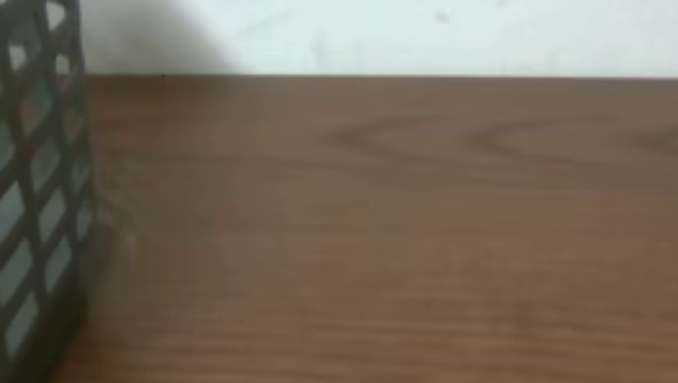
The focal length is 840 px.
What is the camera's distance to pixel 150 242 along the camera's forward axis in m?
0.439

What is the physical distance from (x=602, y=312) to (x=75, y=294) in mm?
235

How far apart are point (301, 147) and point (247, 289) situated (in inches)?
5.66

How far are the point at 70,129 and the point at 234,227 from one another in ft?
0.415

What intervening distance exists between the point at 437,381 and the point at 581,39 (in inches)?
13.62

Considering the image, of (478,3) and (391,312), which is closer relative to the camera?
(391,312)

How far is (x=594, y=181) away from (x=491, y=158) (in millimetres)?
64

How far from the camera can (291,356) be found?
36.0 centimetres

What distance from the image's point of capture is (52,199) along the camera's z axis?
0.330m

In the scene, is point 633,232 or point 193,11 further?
point 193,11

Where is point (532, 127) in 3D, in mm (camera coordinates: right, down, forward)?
(128, -42, 541)

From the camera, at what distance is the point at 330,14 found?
1.978 ft

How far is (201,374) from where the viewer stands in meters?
0.353

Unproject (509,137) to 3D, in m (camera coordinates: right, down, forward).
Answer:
(0.110, -0.034, 0.531)

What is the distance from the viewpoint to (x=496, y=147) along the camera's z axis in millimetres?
518

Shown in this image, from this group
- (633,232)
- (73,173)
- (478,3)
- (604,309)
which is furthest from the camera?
(478,3)

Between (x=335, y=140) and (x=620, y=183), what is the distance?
178 mm

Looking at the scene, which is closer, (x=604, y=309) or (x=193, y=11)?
(x=604, y=309)

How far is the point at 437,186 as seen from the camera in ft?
1.571

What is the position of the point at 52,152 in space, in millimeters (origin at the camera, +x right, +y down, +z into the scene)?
(-107, -14, 325)

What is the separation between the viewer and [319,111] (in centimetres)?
56.8

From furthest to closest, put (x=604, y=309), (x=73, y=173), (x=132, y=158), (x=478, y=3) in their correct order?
1. (x=478, y=3)
2. (x=132, y=158)
3. (x=604, y=309)
4. (x=73, y=173)

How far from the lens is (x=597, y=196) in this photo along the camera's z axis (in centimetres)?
46.5
